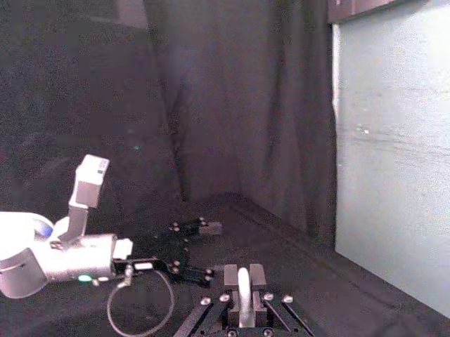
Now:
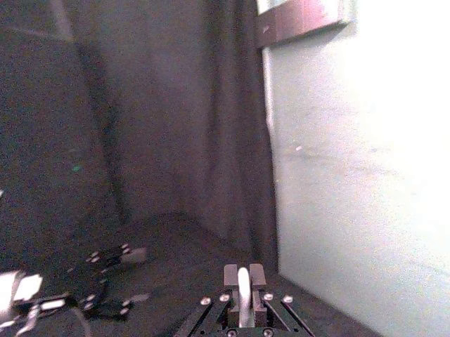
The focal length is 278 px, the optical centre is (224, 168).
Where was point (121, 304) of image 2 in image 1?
[205, 272]
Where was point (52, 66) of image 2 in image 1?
[127, 49]
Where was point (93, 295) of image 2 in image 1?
[179, 262]
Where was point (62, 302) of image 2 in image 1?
[151, 264]
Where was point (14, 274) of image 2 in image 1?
[110, 236]
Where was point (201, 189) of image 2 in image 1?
[259, 170]
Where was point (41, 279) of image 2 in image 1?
[132, 242]
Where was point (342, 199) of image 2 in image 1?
[414, 186]
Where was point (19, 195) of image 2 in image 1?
hidden
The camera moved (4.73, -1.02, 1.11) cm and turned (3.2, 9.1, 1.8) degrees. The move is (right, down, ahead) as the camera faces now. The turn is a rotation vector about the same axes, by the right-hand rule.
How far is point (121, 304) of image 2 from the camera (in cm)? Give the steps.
Same point in image 1: (205, 272)
Lens distortion: small
Corrected for the turn = (205, 272) rotated by (-3.2, -9.1, -1.8) degrees = (163, 294)
Parallax in x = 163 − 121 = 42 px
Pixels from centre = 163 − 224 = -61 px
Depth = (focal length × move right − pixels from centre × move ahead) ÷ parallax = (278 × 4.73 − (-61) × 1.11) ÷ 42 = (1314.94 − (-67.71)) ÷ 42 = 1382.65 ÷ 42 = 32.9 cm
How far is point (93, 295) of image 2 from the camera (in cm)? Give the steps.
Same point in image 1: (179, 262)
Lens distortion: small
Corrected for the turn = (179, 262) rotated by (-3.2, -9.1, -1.8) degrees = (134, 286)
Parallax in x = 134 − 93 = 41 px
Pixels from centre = 134 − 224 = -90 px
Depth = (focal length × move right − pixels from centre × move ahead) ÷ parallax = (278 × 4.73 − (-90) × 1.11) ÷ 41 = (1314.94 − (-99.9)) ÷ 41 = 1414.84 ÷ 41 = 34.5 cm
